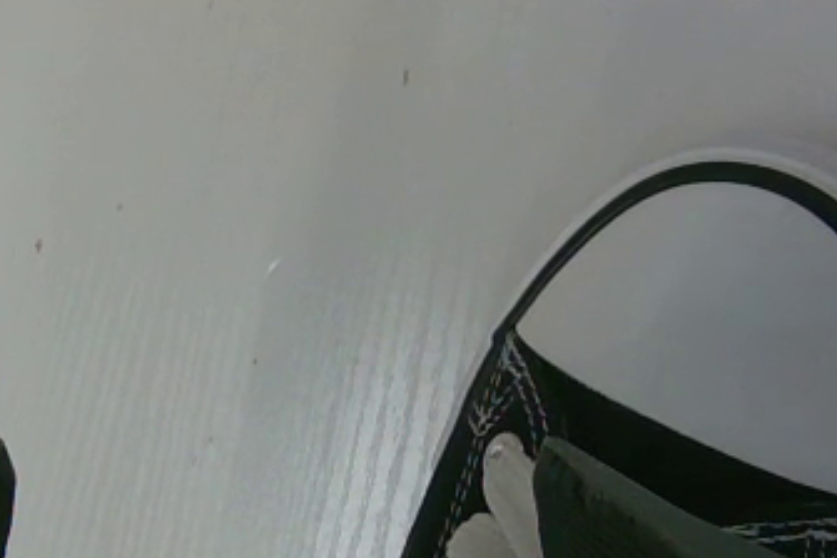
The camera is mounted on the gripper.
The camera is 22.0 centimeters above the tabletop.
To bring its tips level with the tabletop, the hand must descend 8.8 centimeters.
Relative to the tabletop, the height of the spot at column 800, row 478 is 3.9 centimeters.
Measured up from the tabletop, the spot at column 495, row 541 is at 5.7 centimeters.
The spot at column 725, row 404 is 4.2 centimeters above the tabletop.
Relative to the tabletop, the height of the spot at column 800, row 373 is 4.0 centimeters.
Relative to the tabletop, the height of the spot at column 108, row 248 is 0.0 centimeters.
